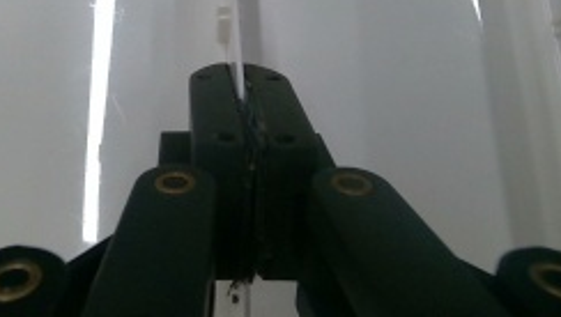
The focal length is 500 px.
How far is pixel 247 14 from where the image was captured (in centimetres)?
19.5

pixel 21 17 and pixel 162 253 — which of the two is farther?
pixel 21 17

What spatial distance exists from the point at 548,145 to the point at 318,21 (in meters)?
0.094

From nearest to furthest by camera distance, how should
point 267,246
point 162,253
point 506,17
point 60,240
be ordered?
1. point 162,253
2. point 267,246
3. point 60,240
4. point 506,17

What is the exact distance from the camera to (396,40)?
199mm

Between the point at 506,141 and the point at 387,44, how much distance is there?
55 millimetres

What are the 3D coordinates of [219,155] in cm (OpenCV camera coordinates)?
(-1.1, -0.1, 8.6)

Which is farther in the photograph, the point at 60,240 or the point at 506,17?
the point at 506,17

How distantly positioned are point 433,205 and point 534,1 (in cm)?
8.8

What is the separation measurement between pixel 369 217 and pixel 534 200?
14.1 centimetres

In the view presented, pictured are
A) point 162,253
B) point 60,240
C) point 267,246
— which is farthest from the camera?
point 60,240

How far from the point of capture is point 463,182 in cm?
19.2

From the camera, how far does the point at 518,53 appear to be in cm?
20.2

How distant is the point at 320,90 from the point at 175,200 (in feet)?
0.415

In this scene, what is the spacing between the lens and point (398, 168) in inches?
7.53

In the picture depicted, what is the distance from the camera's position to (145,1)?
0.194m

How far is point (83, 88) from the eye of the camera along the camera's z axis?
0.186 metres

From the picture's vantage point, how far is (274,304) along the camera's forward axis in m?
0.175

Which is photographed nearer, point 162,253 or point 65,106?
point 162,253

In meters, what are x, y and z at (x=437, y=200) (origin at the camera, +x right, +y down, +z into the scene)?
(0.055, 0.015, 0.190)

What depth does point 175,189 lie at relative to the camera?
77 millimetres

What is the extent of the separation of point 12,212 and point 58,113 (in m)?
0.041

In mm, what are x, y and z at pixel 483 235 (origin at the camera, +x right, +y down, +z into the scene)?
(70, 26, 190)
